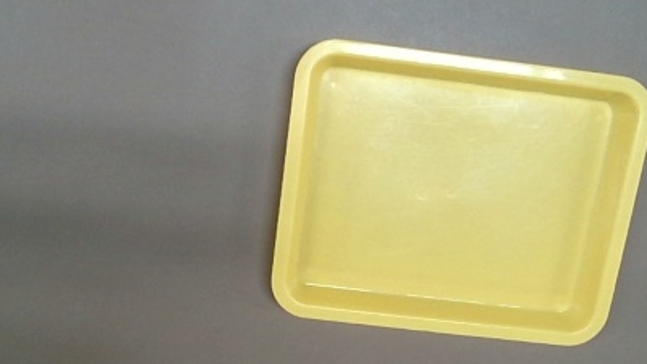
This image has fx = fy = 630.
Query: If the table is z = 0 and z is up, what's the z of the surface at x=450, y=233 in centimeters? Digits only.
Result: 0.0
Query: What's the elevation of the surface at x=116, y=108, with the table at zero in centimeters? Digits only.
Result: 0.0
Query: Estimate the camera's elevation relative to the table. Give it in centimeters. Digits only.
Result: 59.5
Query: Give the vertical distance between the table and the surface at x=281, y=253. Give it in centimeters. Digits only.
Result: 2.1
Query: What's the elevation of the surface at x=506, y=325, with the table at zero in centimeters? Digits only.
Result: 2.2
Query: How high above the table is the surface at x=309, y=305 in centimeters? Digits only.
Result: 2.6
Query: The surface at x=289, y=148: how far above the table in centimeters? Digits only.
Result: 1.8
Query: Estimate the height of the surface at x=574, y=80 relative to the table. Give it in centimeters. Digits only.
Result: 1.9
